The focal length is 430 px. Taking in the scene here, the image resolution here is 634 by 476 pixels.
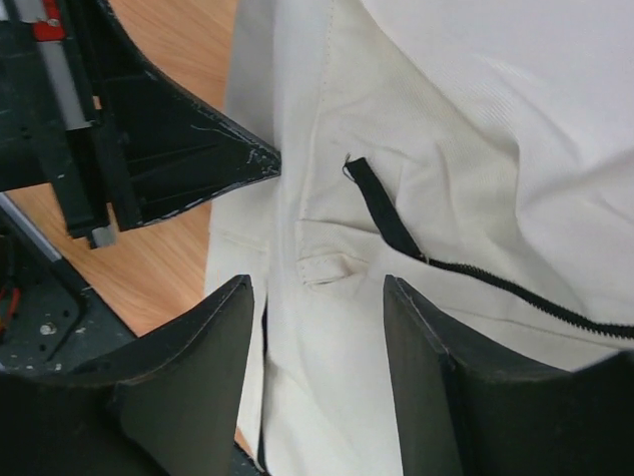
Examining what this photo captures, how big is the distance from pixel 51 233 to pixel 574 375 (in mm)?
423

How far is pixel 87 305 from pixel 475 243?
0.320 metres

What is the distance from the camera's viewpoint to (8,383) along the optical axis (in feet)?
0.129

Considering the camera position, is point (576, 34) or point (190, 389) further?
point (576, 34)

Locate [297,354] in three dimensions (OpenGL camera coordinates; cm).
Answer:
(-1.1, -6.8, -25.3)

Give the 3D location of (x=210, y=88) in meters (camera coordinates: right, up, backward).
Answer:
(-0.081, 0.114, -0.328)

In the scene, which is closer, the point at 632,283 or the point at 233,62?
the point at 632,283

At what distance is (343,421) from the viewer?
0.250m

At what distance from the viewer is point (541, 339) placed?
18.8cm

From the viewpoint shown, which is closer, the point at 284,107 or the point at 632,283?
the point at 632,283

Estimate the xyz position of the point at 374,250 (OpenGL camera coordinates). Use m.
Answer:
(0.029, -0.006, -0.216)

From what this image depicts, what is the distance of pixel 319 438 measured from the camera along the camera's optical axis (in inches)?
10.46

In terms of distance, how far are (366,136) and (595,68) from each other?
0.094 m

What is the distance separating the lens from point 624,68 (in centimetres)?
15.5

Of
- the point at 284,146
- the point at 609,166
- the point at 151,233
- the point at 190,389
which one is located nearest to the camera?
the point at 190,389

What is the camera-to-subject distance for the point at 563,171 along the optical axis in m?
0.161

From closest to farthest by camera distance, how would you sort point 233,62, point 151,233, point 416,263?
point 416,263
point 233,62
point 151,233

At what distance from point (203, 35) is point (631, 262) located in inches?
12.29

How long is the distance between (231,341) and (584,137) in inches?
5.71

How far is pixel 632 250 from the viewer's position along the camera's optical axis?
6.41 inches

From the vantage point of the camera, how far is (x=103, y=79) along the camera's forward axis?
0.161 meters

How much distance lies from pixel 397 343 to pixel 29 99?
0.140m

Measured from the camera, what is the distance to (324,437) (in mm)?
263
